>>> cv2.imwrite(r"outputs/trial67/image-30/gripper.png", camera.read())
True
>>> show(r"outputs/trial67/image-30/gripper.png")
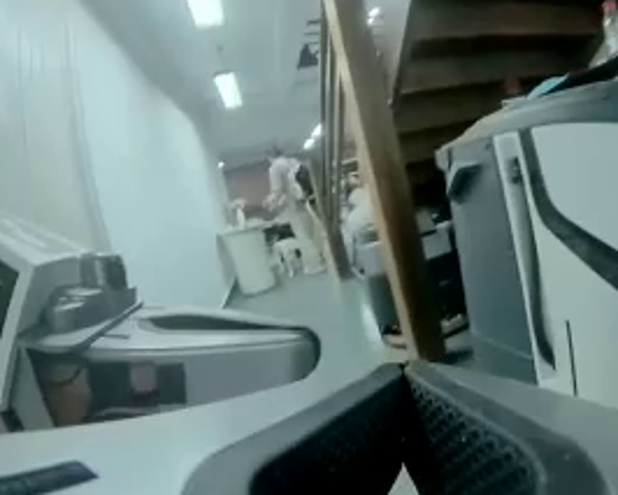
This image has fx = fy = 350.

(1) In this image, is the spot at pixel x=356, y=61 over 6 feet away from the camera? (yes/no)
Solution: no
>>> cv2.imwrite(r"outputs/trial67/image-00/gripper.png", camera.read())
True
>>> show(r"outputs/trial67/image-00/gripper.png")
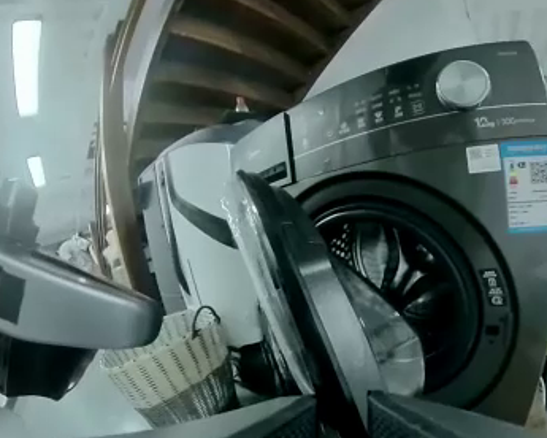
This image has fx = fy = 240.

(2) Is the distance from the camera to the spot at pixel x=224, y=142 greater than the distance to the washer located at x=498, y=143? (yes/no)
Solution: yes
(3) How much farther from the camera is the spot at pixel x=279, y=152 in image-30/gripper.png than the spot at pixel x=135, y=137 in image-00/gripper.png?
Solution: 9.2 feet
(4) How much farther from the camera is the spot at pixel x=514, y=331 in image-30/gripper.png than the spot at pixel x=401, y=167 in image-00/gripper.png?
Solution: 1.6 feet
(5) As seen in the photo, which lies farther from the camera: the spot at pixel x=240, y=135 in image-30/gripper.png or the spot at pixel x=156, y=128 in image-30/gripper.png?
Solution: the spot at pixel x=240, y=135 in image-30/gripper.png
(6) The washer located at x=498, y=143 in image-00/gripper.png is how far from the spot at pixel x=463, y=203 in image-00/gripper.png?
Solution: about 0.3 feet
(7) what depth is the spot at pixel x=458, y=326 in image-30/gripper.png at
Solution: about 5.9 feet
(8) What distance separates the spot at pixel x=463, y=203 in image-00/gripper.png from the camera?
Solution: about 0.8 feet
